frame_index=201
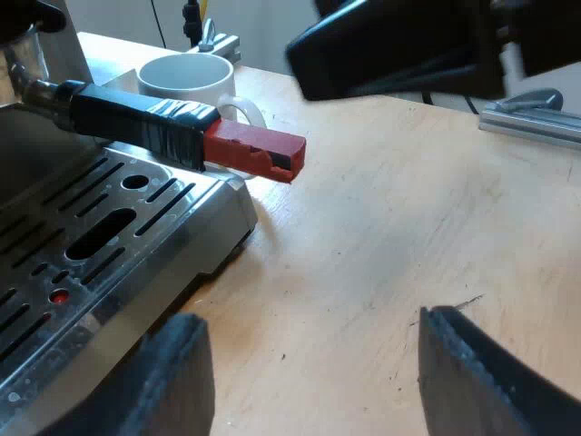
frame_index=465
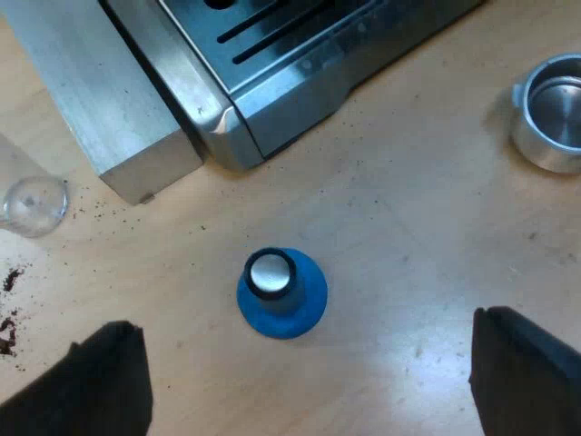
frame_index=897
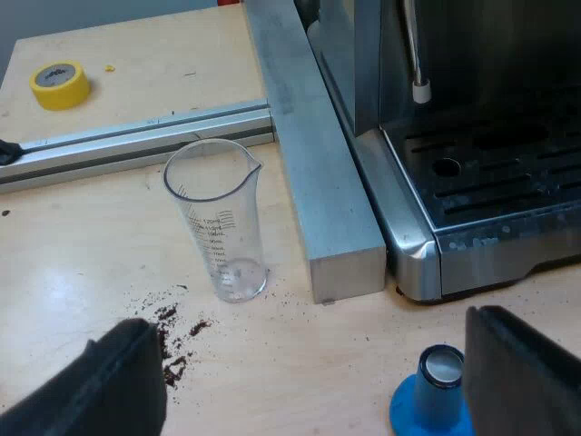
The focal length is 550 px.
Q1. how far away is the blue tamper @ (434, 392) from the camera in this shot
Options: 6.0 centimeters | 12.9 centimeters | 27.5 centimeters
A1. 27.5 centimeters

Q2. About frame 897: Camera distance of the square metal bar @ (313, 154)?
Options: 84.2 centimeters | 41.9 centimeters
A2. 41.9 centimeters

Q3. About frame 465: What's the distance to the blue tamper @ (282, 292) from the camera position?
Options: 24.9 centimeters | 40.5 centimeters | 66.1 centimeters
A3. 24.9 centimeters

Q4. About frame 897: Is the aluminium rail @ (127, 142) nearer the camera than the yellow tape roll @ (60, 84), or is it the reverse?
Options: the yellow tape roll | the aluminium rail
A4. the aluminium rail

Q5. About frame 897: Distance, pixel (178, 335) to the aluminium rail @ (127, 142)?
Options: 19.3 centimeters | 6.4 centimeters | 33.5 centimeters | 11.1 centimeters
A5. 19.3 centimeters

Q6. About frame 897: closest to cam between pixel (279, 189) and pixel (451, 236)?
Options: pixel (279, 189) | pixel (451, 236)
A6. pixel (451, 236)

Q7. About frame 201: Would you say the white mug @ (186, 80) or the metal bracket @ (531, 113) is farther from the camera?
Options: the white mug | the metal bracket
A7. the metal bracket

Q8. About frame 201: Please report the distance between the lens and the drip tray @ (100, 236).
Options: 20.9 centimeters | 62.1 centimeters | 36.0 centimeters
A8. 36.0 centimeters

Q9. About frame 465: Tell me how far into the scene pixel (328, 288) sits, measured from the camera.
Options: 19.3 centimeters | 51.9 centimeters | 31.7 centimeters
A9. 31.7 centimeters

